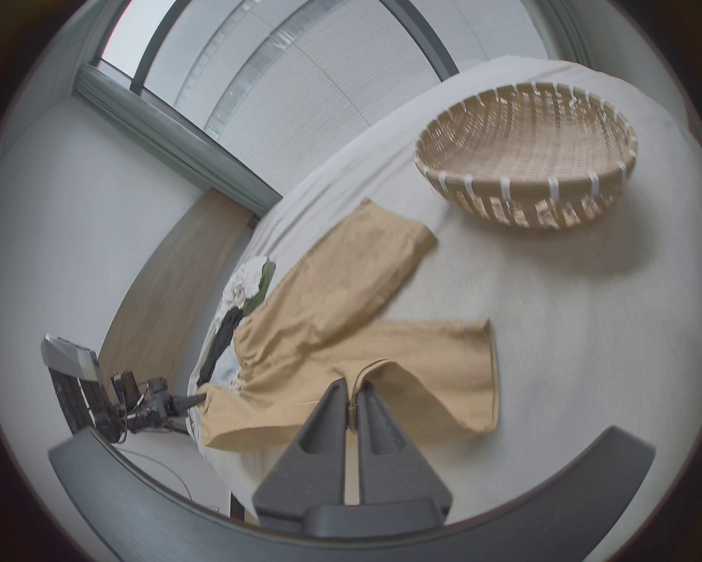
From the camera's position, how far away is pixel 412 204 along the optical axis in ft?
0.945

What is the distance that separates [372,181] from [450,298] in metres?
0.362

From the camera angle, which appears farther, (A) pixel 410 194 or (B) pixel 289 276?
(B) pixel 289 276

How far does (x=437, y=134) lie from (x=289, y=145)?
116.4 centimetres

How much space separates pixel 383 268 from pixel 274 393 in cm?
26.1

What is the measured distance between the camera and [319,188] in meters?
0.693

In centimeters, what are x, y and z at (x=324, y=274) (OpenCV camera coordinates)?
(-4.7, -1.5, 35.5)

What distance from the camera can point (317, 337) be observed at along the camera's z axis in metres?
0.259

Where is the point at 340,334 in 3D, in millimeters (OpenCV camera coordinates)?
(-13, 70, 247)

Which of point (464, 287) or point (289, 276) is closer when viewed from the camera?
point (464, 287)

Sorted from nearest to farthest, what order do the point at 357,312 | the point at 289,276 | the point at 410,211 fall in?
1. the point at 357,312
2. the point at 410,211
3. the point at 289,276

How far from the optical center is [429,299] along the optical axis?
0.640 feet

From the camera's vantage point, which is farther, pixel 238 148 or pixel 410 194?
pixel 238 148

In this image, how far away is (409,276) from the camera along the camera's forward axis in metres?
0.227

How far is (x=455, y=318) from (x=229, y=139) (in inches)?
63.00

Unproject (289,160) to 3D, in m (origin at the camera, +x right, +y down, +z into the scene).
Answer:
(-0.407, -0.814, 1.110)

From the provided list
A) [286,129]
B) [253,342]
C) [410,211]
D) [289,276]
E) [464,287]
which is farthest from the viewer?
[286,129]

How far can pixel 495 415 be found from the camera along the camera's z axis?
100mm

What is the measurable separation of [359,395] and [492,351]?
0.125m

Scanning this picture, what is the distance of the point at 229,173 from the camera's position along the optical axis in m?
1.052

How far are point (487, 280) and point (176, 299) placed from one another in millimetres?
1214

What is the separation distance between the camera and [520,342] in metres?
0.116

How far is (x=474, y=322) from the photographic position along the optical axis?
0.148 metres
